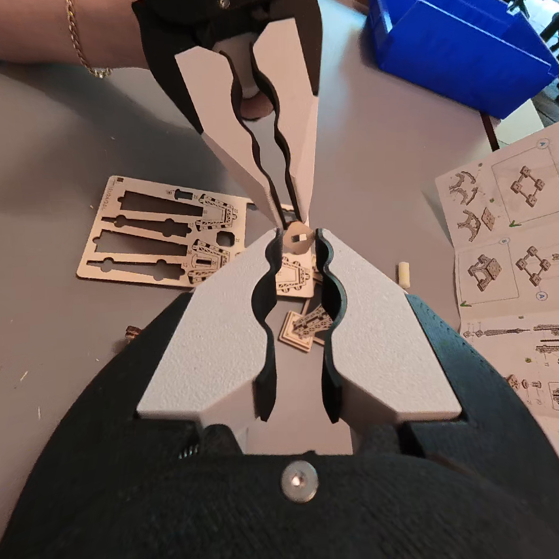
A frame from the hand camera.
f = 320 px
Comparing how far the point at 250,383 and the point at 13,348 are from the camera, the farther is the point at 13,348.
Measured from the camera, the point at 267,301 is 106 mm away.
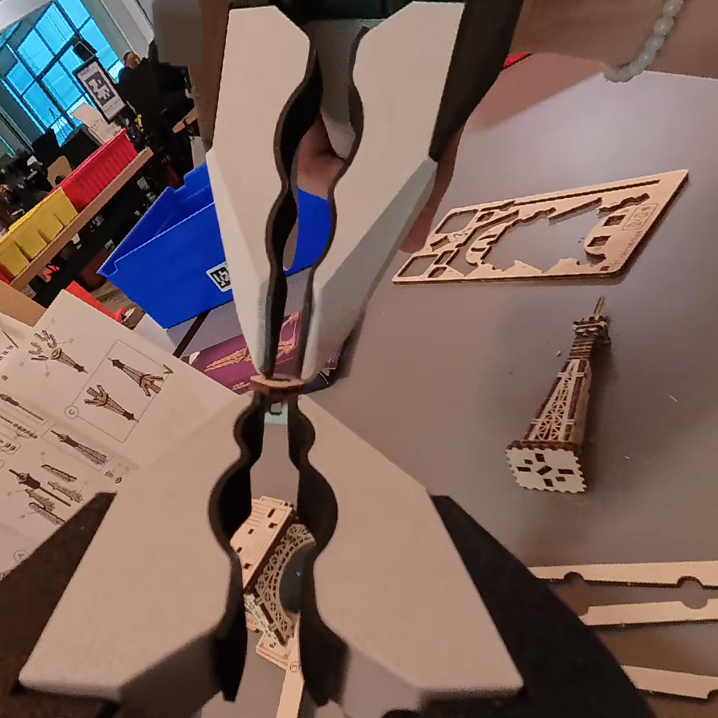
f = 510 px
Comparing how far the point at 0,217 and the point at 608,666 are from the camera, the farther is the point at 0,217.
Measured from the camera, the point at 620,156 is 416 mm away.
